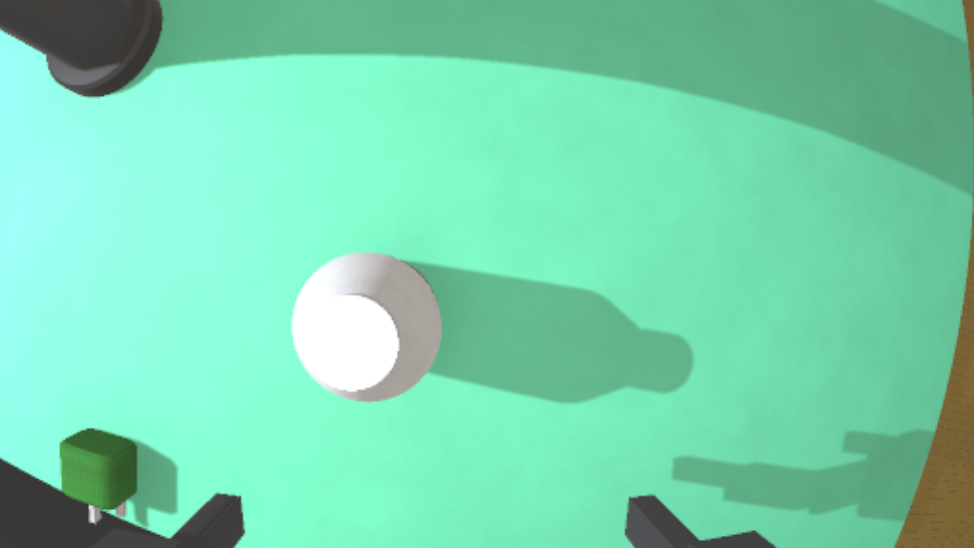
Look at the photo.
Estimate the gripper-frame move that brings the fingertips to the bottle. Give it in cm. Round it.
It's 2 cm to the left, 5 cm up and 3 cm forward.
Estimate the gripper-frame move that brings the fingertips to the point at (326, 531). Give it in cm. Round it.
It's 7 cm to the left, 10 cm down and 18 cm forward.
Estimate the gripper-frame move that brings the fingertips to the point at (811, 288). Give it in cm. Round it.
It's 26 cm to the right, 6 cm up and 18 cm forward.
Is the plug at a distance of less than 50 cm from the tips of the gripper fingers? Yes or no?
yes
Can you tell how far the point at (784, 437) is from the camera? Give it in cm. Round it.
Close to 32 cm.
Does reaching the point at (784, 437) mean moving the hand left or right?
That's right.
